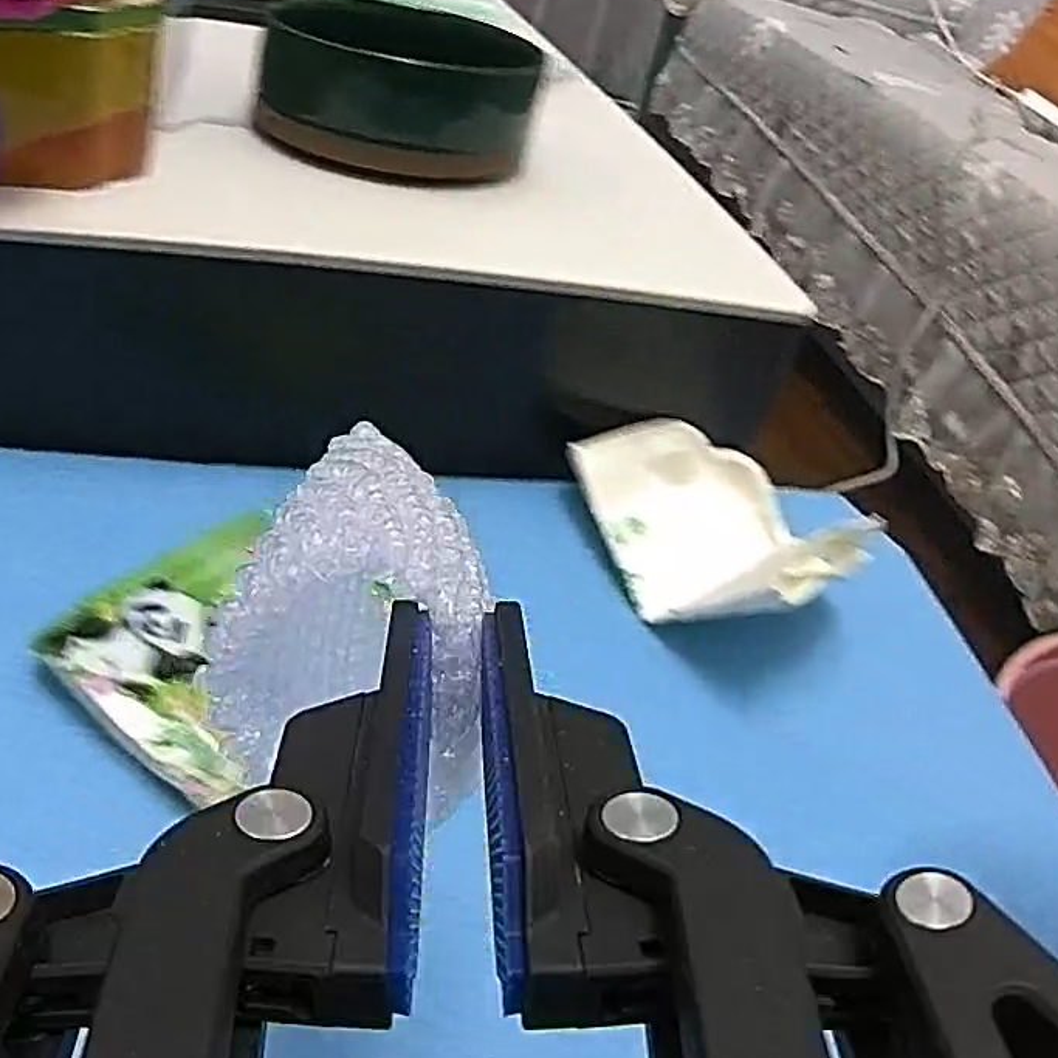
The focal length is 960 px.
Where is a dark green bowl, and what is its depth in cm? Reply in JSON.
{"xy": [401, 92], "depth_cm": 39.8}
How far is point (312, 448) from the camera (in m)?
0.390
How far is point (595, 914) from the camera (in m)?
0.065
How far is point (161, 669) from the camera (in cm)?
27.9
